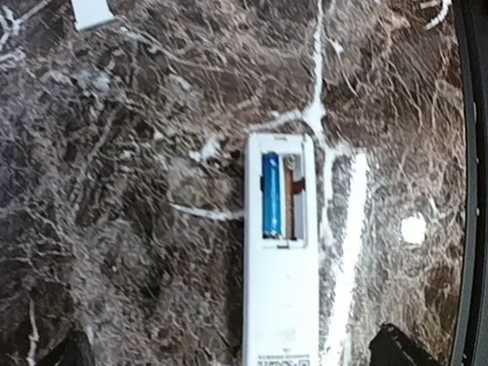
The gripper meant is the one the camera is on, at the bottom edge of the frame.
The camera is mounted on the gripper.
The along-axis distance from the fingertips to the blue battery at (x=272, y=169) works out to 5 inches.
The blue battery at (x=272, y=169) is positioned to the gripper's right.
